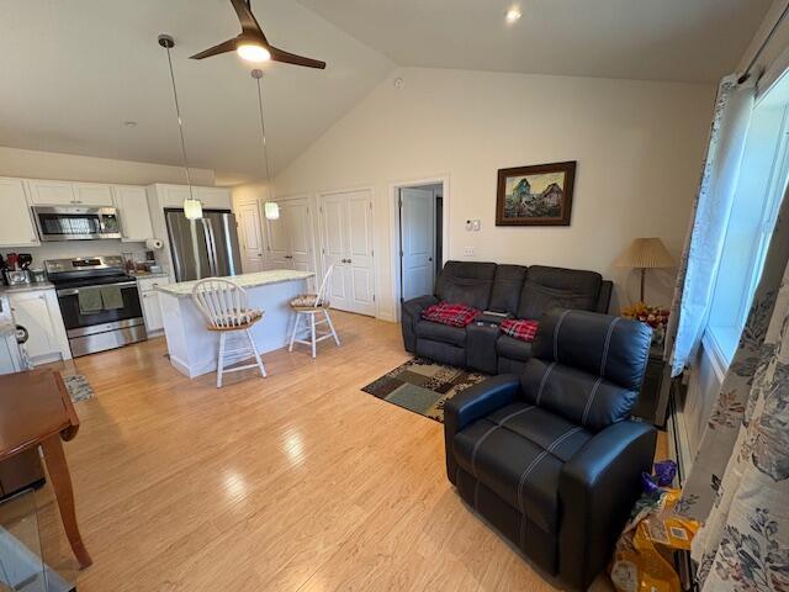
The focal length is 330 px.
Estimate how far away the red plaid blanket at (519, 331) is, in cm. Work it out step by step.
Edges: (499, 326), (537, 329)
Actual size ≈ 34.2 cm
Apparent size = sqrt((537 - 499)^2 + (329 - 326)^2) = 38 px
Depth = focal length * actual size / apparent size = 330 * 34.2 / 38 = 297.0 cm
